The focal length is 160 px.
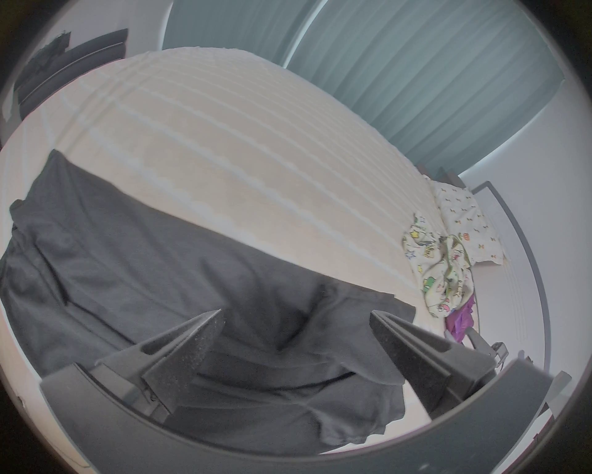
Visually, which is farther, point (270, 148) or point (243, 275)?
point (270, 148)

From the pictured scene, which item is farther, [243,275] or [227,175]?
[227,175]

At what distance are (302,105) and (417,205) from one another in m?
0.579

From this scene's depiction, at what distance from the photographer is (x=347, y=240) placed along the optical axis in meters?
0.248

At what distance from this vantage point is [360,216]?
297 mm

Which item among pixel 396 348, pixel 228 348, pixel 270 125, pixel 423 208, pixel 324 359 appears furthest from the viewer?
pixel 423 208

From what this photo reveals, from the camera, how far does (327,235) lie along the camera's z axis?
0.233 m

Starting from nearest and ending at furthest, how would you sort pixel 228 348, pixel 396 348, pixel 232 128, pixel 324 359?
pixel 396 348, pixel 228 348, pixel 324 359, pixel 232 128

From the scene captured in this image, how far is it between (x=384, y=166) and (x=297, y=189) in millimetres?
488

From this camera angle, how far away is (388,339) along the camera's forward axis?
2.62 inches

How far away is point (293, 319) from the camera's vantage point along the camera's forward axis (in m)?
0.150

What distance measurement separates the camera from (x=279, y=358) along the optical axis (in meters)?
0.127

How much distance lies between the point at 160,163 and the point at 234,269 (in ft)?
0.559

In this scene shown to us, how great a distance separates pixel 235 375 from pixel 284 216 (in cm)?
18.4

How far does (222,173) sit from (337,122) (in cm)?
53.9

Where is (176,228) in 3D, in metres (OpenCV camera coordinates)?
(-0.116, -0.008, 0.134)

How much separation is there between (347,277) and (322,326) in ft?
0.278

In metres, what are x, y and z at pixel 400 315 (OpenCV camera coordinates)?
(0.167, 0.125, 0.211)

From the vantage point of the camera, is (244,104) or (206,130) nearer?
(206,130)

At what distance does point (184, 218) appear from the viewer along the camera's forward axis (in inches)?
5.80

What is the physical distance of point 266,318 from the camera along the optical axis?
139mm

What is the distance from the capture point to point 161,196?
0.144 meters

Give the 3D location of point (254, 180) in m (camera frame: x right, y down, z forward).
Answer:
(-0.057, -0.079, 0.214)
